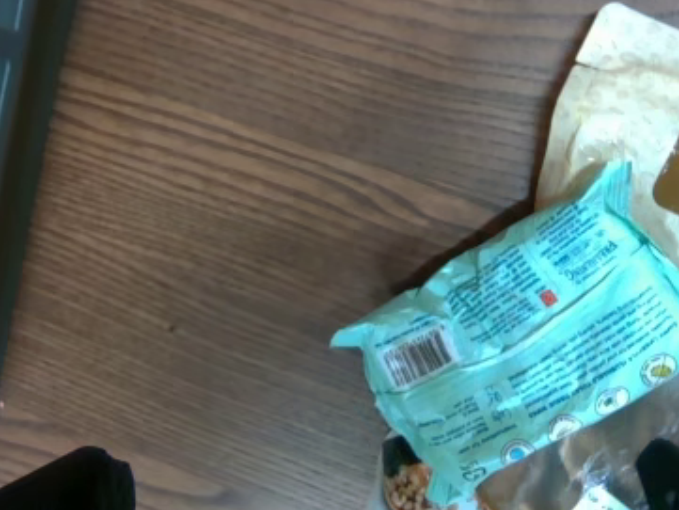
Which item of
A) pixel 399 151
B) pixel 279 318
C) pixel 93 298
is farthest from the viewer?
pixel 93 298

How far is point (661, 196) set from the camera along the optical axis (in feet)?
0.672

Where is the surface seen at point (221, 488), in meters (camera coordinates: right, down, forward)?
(-0.055, 0.110, 0.293)

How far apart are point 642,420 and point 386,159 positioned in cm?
14.2

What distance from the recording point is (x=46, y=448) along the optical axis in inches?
12.30

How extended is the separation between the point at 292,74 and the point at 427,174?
7.0 centimetres

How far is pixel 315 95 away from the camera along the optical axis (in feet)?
0.854

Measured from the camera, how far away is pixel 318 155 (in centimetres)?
26.3

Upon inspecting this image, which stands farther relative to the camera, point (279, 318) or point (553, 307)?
point (279, 318)

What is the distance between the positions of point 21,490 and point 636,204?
7.89 inches

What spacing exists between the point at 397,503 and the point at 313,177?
0.451 feet

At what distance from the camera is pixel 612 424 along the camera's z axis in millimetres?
210

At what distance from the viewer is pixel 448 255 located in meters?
0.255

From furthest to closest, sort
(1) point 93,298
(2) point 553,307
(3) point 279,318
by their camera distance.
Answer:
(1) point 93,298 > (3) point 279,318 > (2) point 553,307

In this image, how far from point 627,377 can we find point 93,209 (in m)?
0.236

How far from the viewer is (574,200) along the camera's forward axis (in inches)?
7.85

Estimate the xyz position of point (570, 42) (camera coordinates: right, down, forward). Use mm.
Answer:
(92, -84, 234)

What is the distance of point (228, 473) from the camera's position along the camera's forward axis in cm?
29.1

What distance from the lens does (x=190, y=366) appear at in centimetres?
28.9

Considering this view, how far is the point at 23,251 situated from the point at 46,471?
240 mm

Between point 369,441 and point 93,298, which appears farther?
point 93,298

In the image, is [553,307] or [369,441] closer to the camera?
[553,307]

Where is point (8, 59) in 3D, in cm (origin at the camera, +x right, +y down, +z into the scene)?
(-11.8, -7.0, 23.6)
